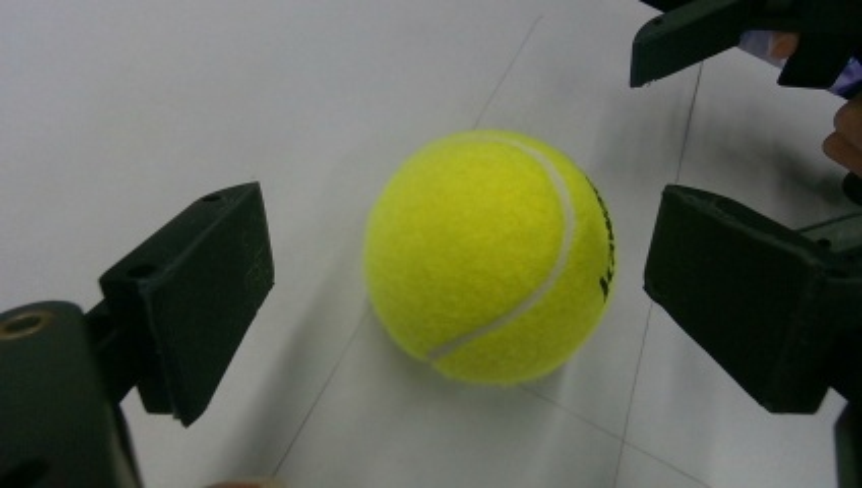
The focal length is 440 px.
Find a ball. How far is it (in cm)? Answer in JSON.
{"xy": [488, 253], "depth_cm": 9.0}
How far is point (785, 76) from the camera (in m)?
0.166
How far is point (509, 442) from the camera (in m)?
0.133
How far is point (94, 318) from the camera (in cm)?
6.4
